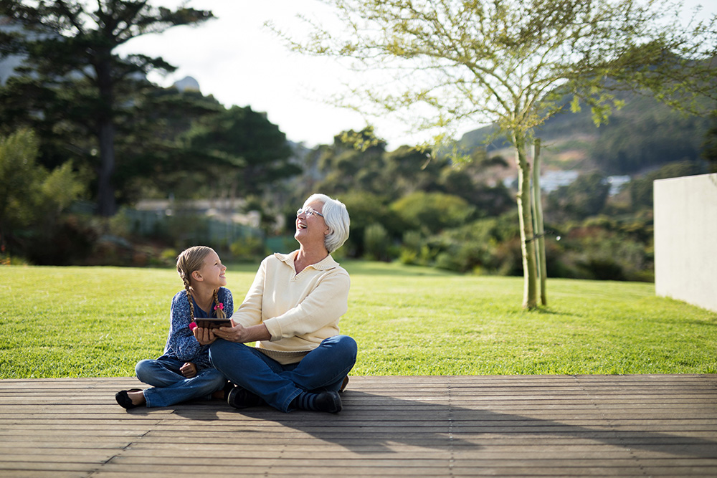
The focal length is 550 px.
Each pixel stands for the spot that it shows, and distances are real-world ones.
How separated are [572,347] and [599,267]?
1567 centimetres

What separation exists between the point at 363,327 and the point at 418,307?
1.70 m

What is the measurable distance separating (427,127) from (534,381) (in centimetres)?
427

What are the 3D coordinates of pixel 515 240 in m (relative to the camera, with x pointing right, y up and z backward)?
(5.42, -0.05, -19.09)

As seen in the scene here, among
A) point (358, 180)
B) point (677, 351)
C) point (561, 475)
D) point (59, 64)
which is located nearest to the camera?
point (561, 475)

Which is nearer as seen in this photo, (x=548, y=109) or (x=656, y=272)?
(x=548, y=109)

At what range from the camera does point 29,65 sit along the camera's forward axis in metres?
20.5

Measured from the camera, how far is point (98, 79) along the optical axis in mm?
21266

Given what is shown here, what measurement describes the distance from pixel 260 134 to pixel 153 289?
3063 cm

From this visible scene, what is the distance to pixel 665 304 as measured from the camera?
26.6 feet

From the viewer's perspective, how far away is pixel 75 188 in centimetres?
1579

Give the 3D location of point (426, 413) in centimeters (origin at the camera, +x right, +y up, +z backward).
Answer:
(35, -91, -288)

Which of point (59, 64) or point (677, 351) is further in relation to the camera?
point (59, 64)

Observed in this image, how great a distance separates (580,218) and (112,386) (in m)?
47.6

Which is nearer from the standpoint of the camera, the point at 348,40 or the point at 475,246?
the point at 348,40

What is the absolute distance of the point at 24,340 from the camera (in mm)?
5062

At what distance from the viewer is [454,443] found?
2453 millimetres

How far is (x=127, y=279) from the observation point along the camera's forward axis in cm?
898

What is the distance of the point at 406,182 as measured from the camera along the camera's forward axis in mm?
44531

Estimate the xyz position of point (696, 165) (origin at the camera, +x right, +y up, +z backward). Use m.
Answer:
(30.92, 6.69, -50.44)

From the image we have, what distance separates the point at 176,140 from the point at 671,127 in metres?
49.6

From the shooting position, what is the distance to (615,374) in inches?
149

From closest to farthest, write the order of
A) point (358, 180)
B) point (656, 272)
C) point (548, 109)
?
point (548, 109), point (656, 272), point (358, 180)
